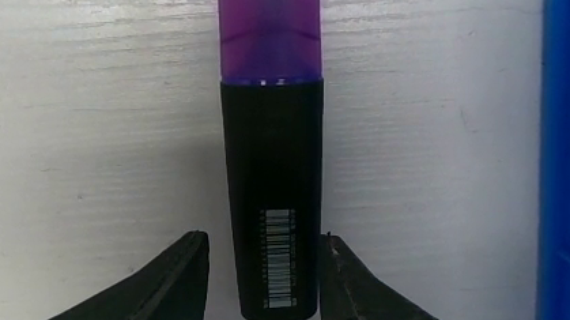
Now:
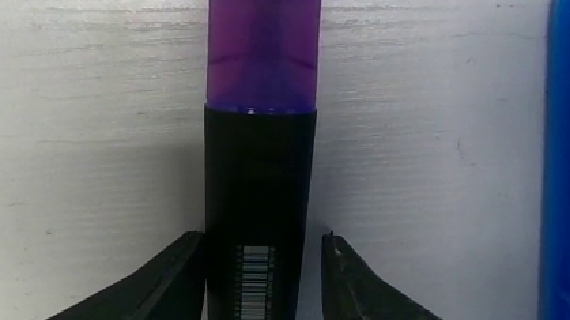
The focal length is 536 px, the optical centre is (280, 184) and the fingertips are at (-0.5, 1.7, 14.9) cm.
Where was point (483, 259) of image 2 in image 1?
[485, 222]
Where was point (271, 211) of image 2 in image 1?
[290, 173]
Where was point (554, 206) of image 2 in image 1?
[551, 170]
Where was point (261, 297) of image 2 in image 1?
[286, 258]
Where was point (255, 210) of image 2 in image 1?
[275, 172]
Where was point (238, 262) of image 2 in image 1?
[262, 225]
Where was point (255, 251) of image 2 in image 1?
[276, 214]
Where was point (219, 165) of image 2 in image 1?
[236, 135]
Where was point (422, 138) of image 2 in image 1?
[428, 106]
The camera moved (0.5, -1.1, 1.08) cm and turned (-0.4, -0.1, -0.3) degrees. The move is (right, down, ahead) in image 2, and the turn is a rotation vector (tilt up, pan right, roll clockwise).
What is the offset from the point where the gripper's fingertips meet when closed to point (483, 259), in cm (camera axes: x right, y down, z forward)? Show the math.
Match in image 1: (485, 222)
Lens distortion: small
With the camera's turn undone = (485, 222) rotated by (0.4, 0.1, 0.3) degrees = (486, 219)
Parallax in y = 219 - 259 = -40 px
Pixels from centre = 219 - 184 = 35 px
Depth = (focal length * move down - pixels from centre * move ahead) / parallax = (536 * (-1.1) - 35 * 1.08) / (-40) = (-589.6 - 37.8) / (-40) = -627.4 / (-40) = 15.7 cm
Right of the camera = (x - centre x) * depth / focal length = (483 - 280) * 15.7 / 536 = 5.9 cm
Down from the camera = (y - centre y) * depth / focal length = (259 - 184) * 15.7 / 536 = 2.2 cm
Offset = (right, down, depth) - fingertips = (5.9, 2.2, 15.7) - (-0.5, 1.7, 14.9) = (6.4, 0.5, 0.8) cm
Would closing now pinch that exact spot? no
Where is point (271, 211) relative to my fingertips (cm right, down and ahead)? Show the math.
Match in image 1: (290, 173)
Lens distortion: small
With the camera's turn undone = (290, 173) rotated by (0.4, 0.1, 0.3) degrees = (291, 169)
Parallax in y = 169 - 211 = -42 px
Pixels from centre = 169 - 184 = -15 px
Depth = (focal length * move down - pixels from centre * move ahead) / parallax = (536 * (-1.1) - (-15) * 1.08) / (-42) = (-589.6 - (-16.2)) / (-42) = -573.4 / (-42) = 13.7 cm
Right of the camera = (x - centre x) * depth / focal length = (271 - 280) * 13.7 / 536 = -0.2 cm
Down from the camera = (y - centre y) * depth / focal length = (211 - 184) * 13.7 / 536 = 0.7 cm
Offset = (right, down, depth) - fingertips = (-0.2, 0.7, 13.7) - (-0.5, 1.7, 14.9) = (0.3, -1.0, -1.2) cm
Would closing now pinch that exact spot? maybe
